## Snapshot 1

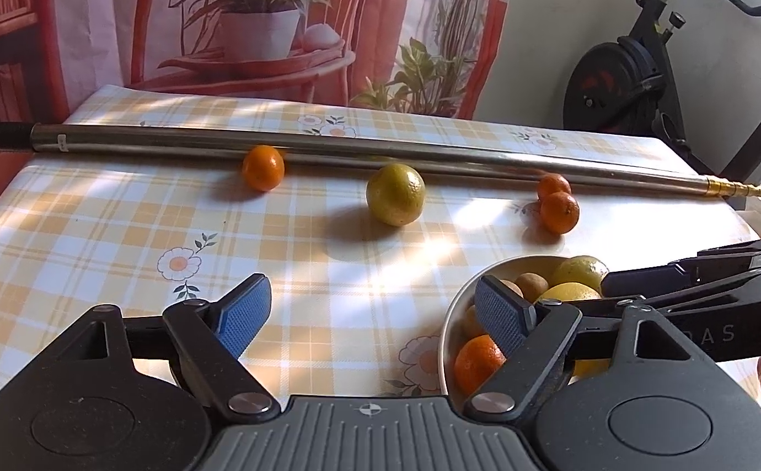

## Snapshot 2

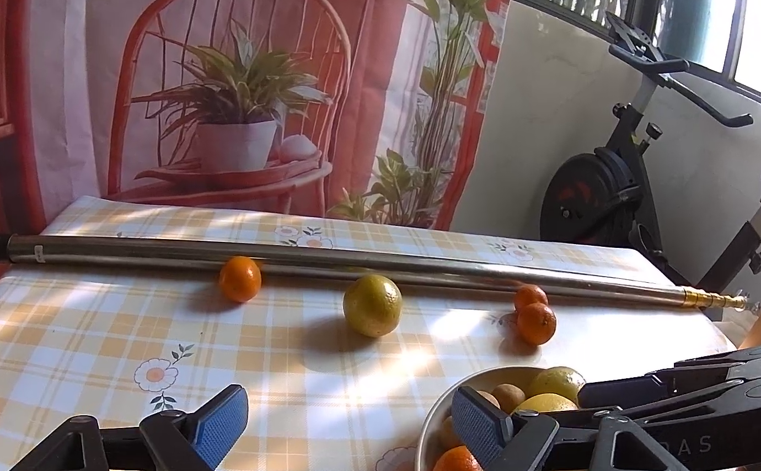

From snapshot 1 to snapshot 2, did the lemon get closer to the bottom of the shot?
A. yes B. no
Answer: A
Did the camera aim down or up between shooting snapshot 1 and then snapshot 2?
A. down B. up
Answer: B
